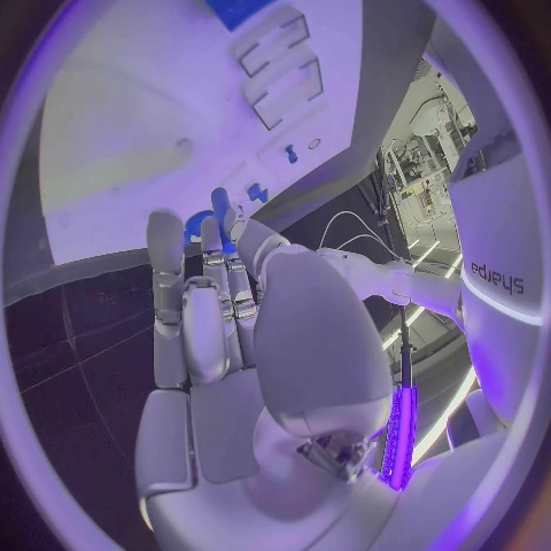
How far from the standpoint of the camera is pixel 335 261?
0.376 metres

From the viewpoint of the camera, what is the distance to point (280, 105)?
4.32 inches

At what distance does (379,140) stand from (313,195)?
25.3cm

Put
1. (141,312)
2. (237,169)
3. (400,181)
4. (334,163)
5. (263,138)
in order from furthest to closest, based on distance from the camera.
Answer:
1. (400,181)
2. (141,312)
3. (334,163)
4. (237,169)
5. (263,138)

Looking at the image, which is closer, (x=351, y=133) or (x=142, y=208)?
(x=142, y=208)

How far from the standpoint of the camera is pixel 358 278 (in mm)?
381

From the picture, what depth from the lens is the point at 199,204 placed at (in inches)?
8.85

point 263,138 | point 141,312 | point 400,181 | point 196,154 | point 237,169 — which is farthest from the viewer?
point 400,181

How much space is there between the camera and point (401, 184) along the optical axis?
230.7cm

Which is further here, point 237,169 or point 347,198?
point 347,198

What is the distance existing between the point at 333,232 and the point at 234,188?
2.043ft

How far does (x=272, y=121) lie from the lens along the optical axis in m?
0.124

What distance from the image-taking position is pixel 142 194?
0.438 feet

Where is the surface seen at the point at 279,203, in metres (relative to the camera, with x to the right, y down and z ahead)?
(0.026, -0.157, 0.409)

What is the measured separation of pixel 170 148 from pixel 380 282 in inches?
20.78

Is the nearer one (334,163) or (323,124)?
(323,124)

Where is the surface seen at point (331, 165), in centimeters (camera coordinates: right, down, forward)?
(14.9, -21.3, 32.5)

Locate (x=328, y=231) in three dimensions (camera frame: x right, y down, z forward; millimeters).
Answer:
(292, -174, 726)

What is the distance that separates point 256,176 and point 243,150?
63 millimetres

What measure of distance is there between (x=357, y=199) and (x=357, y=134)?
494 mm

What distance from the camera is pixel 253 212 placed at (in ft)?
1.210

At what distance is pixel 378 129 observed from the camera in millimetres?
233

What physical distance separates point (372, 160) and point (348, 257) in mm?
308
